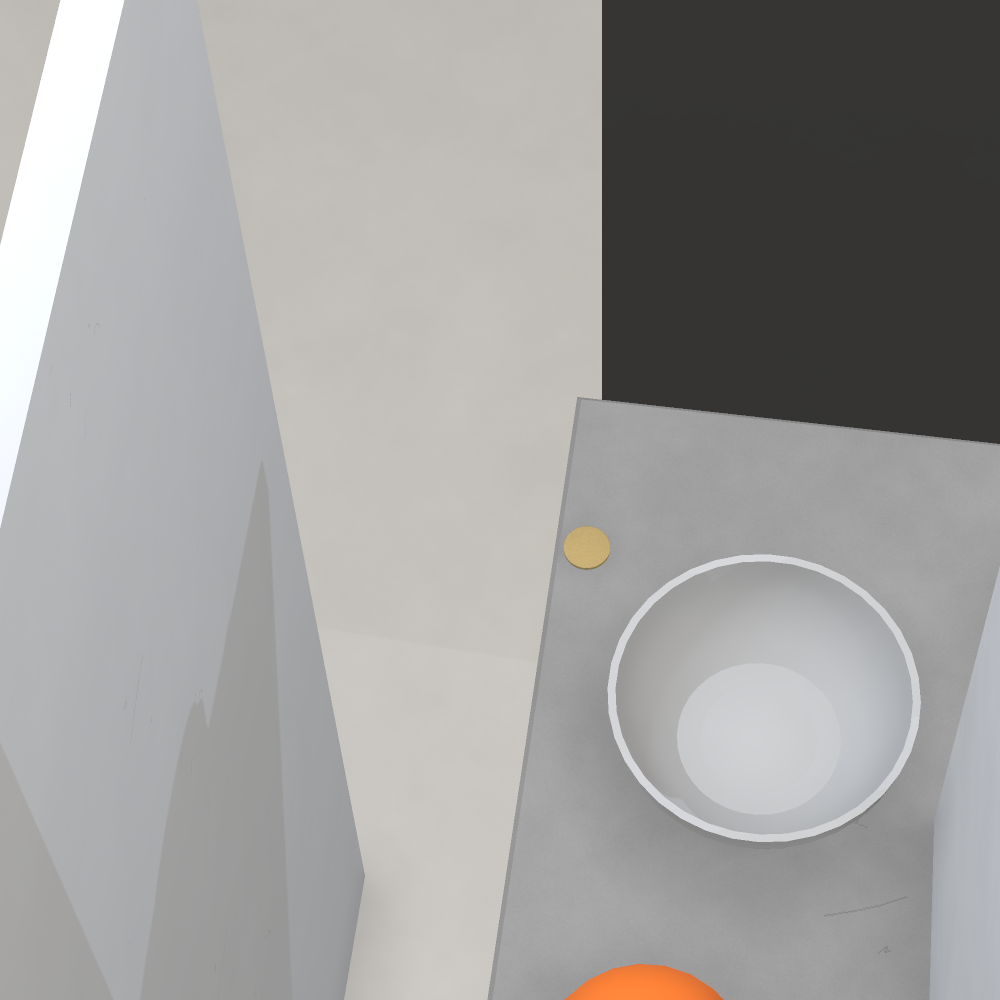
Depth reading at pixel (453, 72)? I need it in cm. Roughly 217 cm.
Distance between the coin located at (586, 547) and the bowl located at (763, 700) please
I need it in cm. Roughly 10 cm.
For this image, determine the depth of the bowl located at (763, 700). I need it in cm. Roughly 125 cm.
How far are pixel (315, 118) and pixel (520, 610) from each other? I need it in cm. Roughly 39 cm.
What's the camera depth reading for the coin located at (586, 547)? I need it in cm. Roughly 128 cm.
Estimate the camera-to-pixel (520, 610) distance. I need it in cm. Roughly 199 cm.
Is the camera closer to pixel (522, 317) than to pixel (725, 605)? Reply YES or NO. NO.
